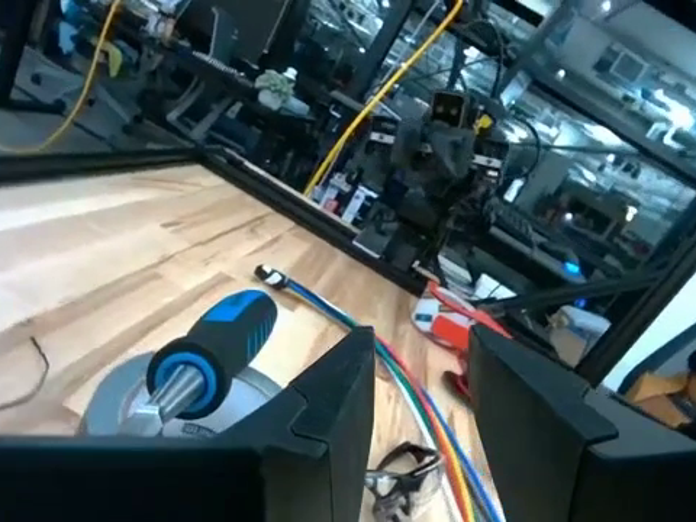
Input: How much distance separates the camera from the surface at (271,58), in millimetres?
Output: 3510 mm
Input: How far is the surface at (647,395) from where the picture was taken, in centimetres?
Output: 141.0 cm
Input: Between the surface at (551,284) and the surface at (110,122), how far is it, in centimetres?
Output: 322.1 cm
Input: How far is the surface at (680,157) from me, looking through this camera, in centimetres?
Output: 359.0 cm
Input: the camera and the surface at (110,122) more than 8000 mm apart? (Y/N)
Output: N
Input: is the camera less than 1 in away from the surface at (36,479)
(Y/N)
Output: N
